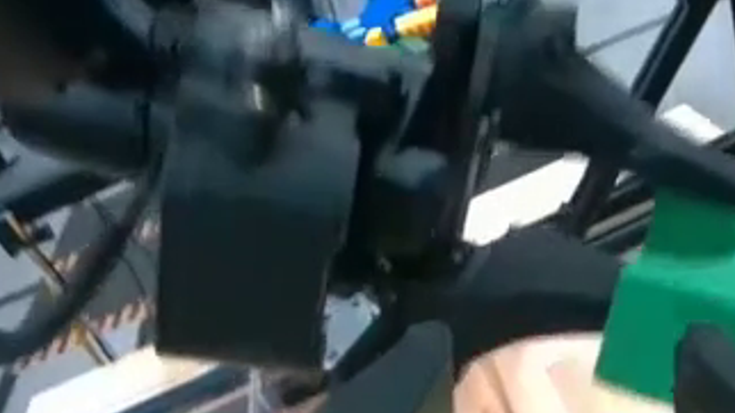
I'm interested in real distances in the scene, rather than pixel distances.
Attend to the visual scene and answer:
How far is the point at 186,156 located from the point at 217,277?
25mm

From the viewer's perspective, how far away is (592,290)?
0.619 ft

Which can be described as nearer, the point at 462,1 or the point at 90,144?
the point at 462,1

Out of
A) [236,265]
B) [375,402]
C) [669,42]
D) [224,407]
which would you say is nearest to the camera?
[375,402]

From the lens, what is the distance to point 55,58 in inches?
6.85

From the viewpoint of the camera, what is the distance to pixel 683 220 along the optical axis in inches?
6.81

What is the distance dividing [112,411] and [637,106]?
0.681 meters

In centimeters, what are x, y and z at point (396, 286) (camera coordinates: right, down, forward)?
(0.8, 2.1, 19.4)

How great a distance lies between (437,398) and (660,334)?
0.277 feet

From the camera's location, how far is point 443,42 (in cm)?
17.5

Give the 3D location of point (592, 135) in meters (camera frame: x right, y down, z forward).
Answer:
(0.053, -0.017, 0.170)

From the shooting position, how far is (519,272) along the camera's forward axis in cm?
19.6

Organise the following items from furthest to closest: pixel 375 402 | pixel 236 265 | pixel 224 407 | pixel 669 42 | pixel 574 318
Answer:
1. pixel 224 407
2. pixel 669 42
3. pixel 574 318
4. pixel 236 265
5. pixel 375 402

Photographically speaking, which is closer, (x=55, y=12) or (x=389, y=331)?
(x=55, y=12)

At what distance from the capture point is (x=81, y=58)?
18.0 centimetres

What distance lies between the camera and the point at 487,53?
17.0 cm

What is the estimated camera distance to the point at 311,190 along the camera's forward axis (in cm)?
15.5

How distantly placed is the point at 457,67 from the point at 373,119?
0.024 meters

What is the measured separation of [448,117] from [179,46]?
0.068 meters

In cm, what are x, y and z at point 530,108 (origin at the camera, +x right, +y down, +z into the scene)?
(3.9, -2.3, 17.1)

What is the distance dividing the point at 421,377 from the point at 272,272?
0.248ft

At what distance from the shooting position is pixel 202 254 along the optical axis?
0.500 ft

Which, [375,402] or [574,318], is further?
[574,318]
